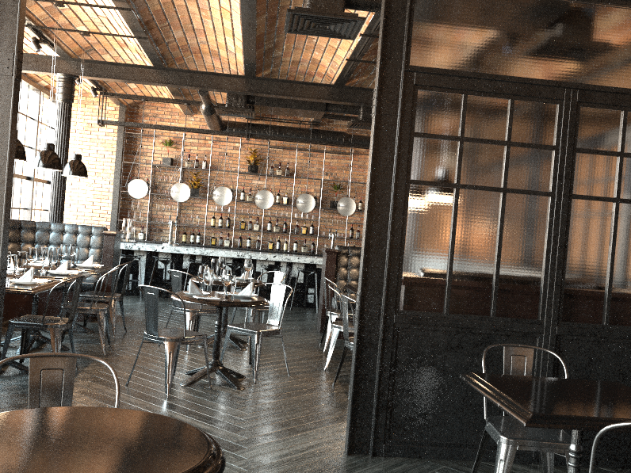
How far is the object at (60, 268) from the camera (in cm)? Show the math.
Edges: (49, 273), (69, 260)
Real size ~ 23.9 cm
Size in the image = sqrt((69 - 49)**2 + (273 - 260)**2) = 24 px
Focal length ~ 700 px
Depth = focal length * real size / size in the image = 700 * 23.9 / 24 = 697.1 cm
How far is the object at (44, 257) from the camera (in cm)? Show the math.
Edges: (42, 247), (43, 271)
Real size ~ 24.7 cm
Size in the image = sqrt((43 - 42)**2 + (271 - 247)**2) = 24 px
Depth = focal length * real size / size in the image = 700 * 24.7 / 24 = 720.4 cm
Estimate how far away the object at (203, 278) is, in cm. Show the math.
Edges: (202, 264), (204, 291)
Real size ~ 24.0 cm
Size in the image = sqrt((204 - 202)**2 + (291 - 264)**2) = 27 px
Depth = focal length * real size / size in the image = 700 * 24.0 / 27 = 622.2 cm
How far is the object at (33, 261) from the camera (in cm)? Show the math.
Edges: (34, 247), (33, 274)
Real size ~ 26.2 cm
Size in the image = sqrt((34 - 33)**2 + (274 - 247)**2) = 27 px
Depth = focal length * real size / size in the image = 700 * 26.2 / 27 = 679.3 cm
